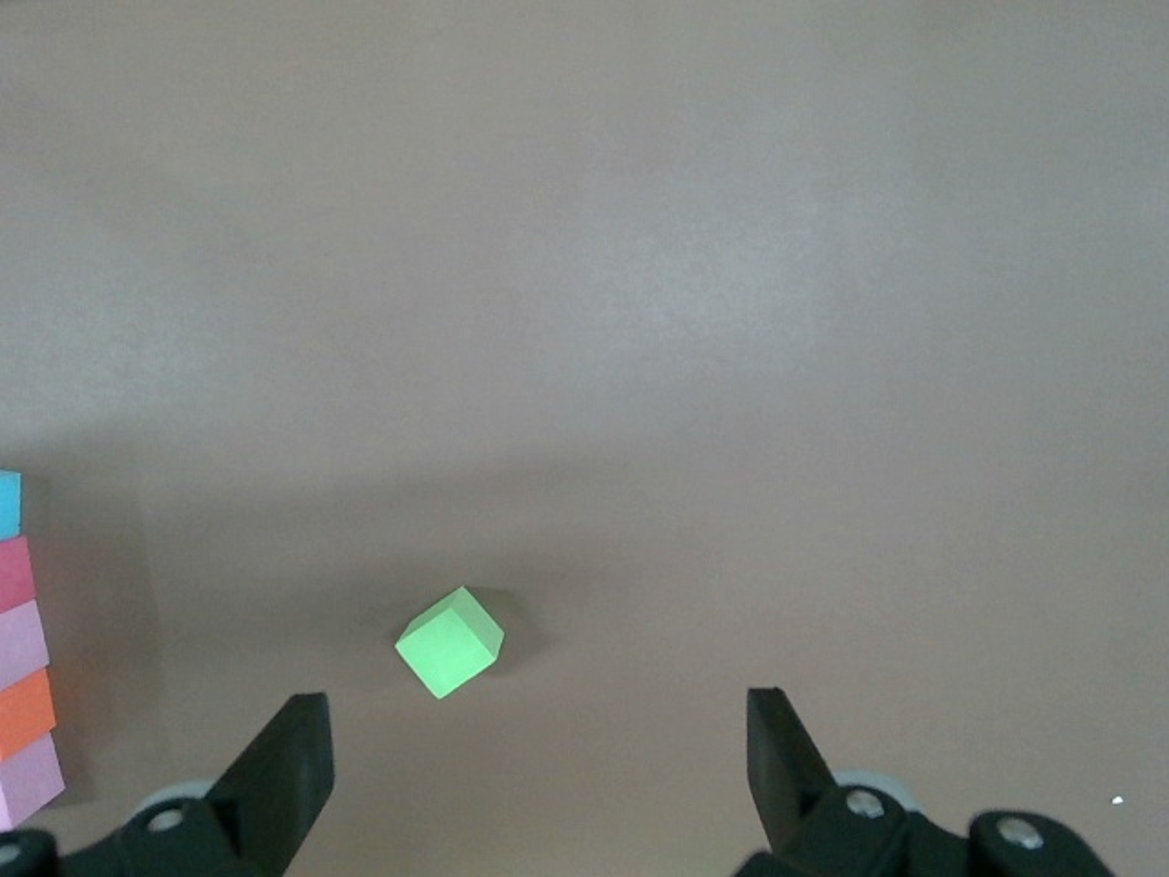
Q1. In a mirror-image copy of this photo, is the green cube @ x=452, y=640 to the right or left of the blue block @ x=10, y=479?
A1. left

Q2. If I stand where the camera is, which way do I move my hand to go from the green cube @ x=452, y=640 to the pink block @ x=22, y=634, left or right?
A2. left

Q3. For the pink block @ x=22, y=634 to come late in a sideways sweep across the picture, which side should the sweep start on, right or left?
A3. right

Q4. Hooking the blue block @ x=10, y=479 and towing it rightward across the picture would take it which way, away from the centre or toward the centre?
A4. toward the centre

